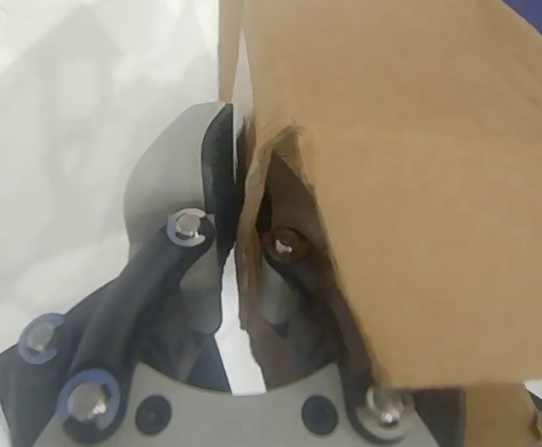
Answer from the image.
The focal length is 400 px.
whats closer to the camera pixel column 34, row 0 or pixel column 485, row 315
(a) pixel column 34, row 0
(b) pixel column 485, row 315
b
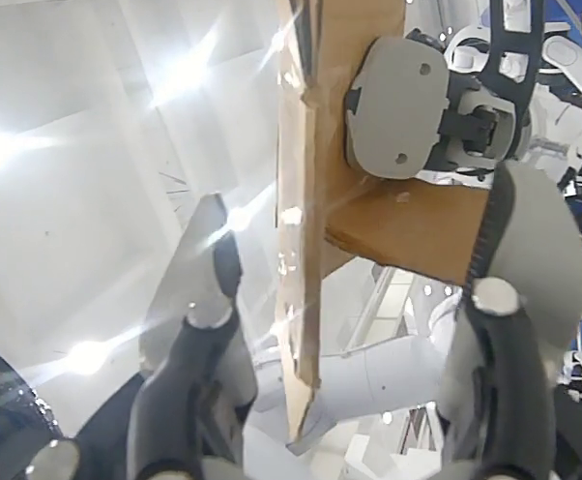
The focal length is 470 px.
whats closer to the camera pixel column 249, row 98 or pixel column 41, row 70
(a) pixel column 249, row 98
(b) pixel column 41, row 70
b
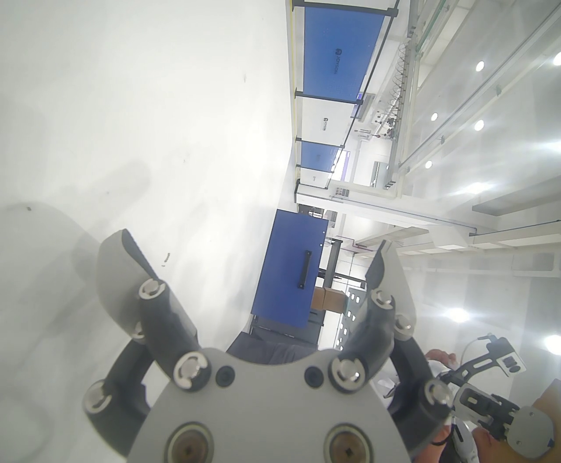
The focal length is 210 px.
whats closer to the camera pixel column 286, row 78 or pixel column 431, row 159
(a) pixel column 431, row 159
(b) pixel column 286, row 78
b
